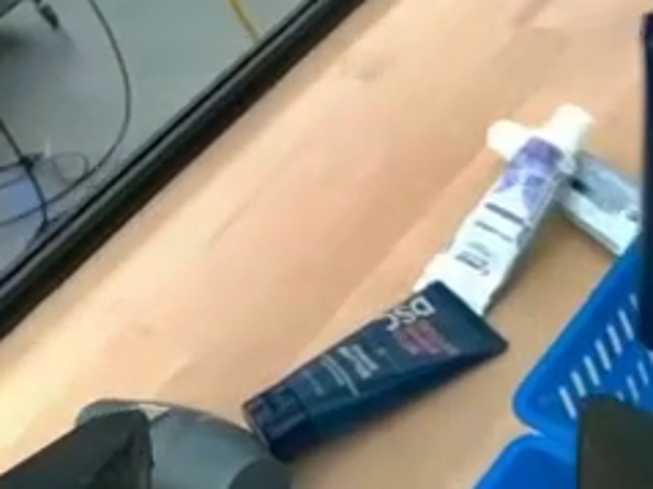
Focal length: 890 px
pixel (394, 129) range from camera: 48.1 cm.
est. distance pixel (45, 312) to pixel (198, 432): 18.2 cm.
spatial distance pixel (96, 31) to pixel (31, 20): 40.2 cm.
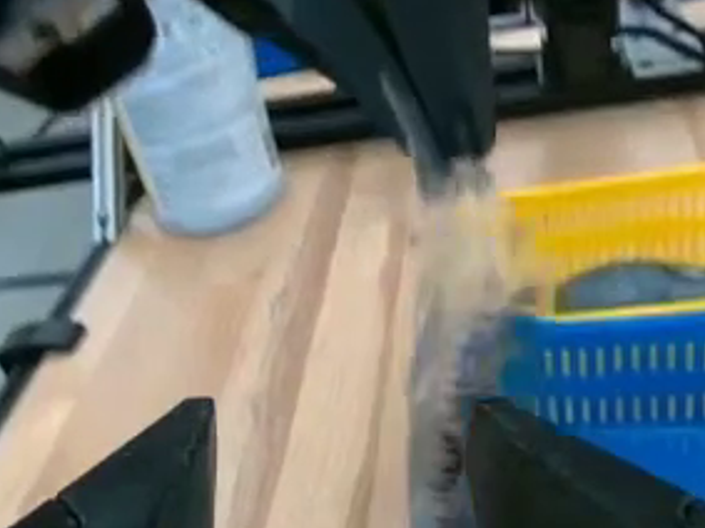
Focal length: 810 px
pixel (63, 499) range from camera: 7.0 cm.
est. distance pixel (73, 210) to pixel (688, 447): 248.3 cm.
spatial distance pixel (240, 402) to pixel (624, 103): 37.9 cm.
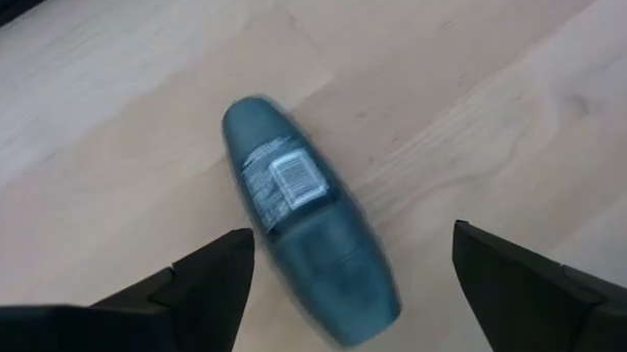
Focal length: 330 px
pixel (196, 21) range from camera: 16.4 cm.
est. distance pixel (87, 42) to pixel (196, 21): 5.3 cm.
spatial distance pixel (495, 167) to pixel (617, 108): 7.8 cm.
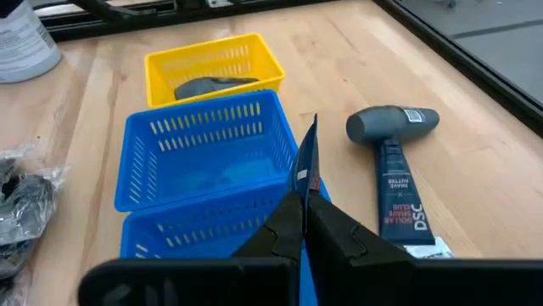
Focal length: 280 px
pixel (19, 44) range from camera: 38.6 cm.
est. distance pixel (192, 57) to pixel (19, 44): 25.6 cm.
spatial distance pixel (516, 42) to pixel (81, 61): 268.7 cm.
